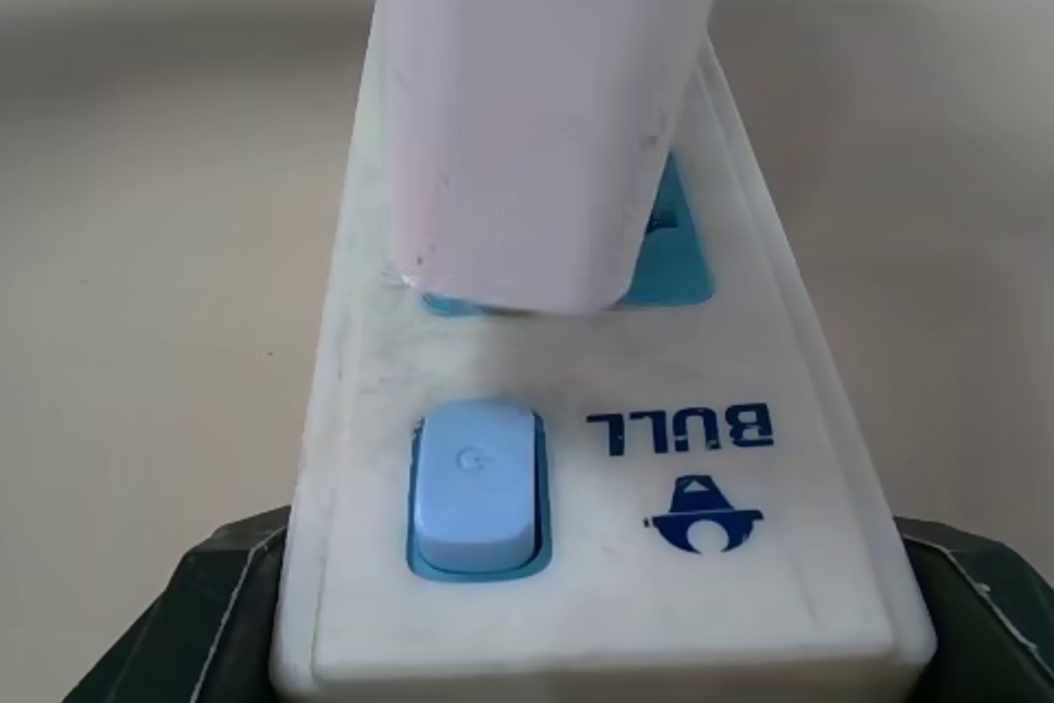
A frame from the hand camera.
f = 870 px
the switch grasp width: 1.1 cm
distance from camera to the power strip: 7.6 cm
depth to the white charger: 7.0 cm
